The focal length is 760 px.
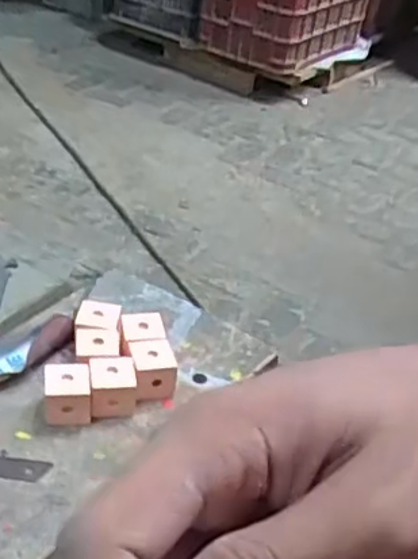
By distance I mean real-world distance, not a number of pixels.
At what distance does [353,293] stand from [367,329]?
13.5cm

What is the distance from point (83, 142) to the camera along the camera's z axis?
98.68 inches

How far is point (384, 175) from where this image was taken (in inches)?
103.59

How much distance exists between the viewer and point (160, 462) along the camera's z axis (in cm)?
16.2

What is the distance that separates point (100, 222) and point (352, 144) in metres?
1.162

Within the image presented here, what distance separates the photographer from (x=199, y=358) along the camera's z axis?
1.952ft

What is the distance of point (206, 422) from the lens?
17.2cm

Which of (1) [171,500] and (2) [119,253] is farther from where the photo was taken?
(2) [119,253]

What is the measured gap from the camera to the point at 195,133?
108.24 inches

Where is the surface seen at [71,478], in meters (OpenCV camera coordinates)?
(-0.090, 0.130, 0.479)

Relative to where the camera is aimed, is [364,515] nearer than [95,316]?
Yes

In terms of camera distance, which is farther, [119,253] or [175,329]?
[119,253]

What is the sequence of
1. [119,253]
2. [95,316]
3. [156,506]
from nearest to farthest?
[156,506] → [95,316] → [119,253]

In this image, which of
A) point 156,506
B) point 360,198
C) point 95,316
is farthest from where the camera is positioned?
point 360,198

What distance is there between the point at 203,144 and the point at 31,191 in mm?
749

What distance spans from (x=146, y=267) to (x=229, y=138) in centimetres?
97.5

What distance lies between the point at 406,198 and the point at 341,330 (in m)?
0.794

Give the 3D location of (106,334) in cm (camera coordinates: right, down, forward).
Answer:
(-7.7, 4.2, 56.1)

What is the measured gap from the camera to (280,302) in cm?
186.3

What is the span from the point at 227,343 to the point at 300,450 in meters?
0.441

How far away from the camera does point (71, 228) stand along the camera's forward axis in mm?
1992

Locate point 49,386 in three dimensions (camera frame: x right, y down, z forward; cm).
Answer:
(-11.0, 7.3, 50.9)

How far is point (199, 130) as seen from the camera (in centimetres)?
277.0
